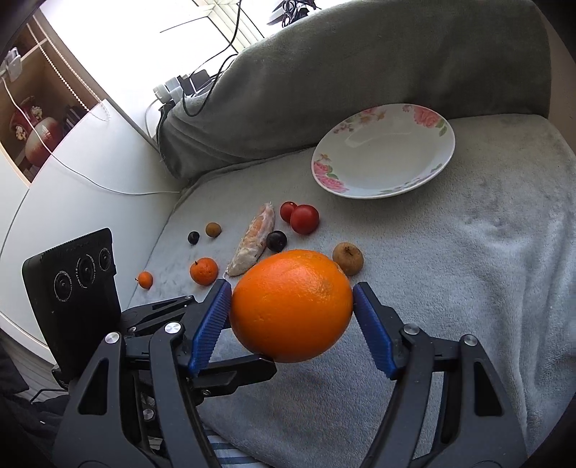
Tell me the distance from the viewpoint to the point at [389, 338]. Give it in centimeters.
7 cm.

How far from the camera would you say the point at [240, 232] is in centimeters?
33 cm.

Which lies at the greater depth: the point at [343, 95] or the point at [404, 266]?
The point at [343, 95].

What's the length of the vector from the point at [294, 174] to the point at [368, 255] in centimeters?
19 cm.

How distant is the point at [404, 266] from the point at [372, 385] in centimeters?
10 cm.

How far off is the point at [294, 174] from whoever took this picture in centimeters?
34 cm.

